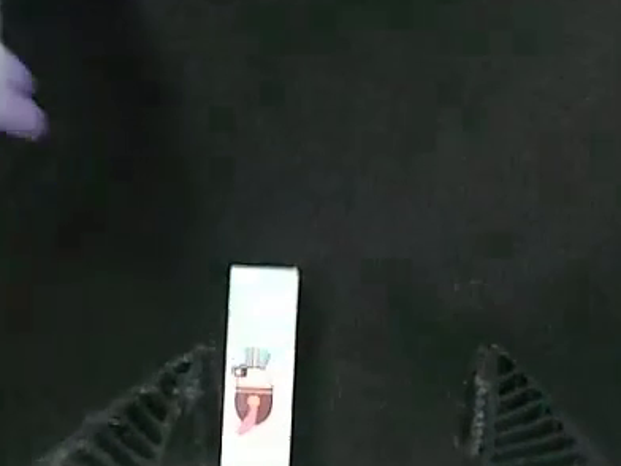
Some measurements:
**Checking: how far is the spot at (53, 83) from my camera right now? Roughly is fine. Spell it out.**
eighteen centimetres

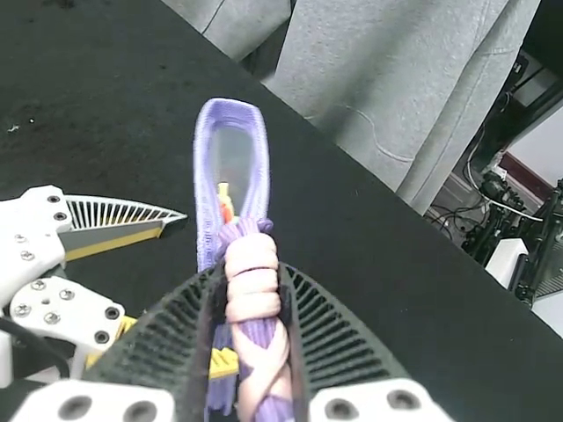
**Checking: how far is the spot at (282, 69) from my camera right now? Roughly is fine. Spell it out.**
fifty-nine centimetres

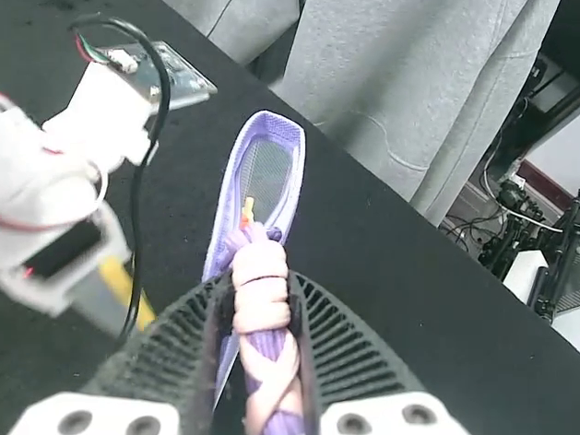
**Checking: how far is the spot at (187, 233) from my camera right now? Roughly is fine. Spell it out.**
forty centimetres

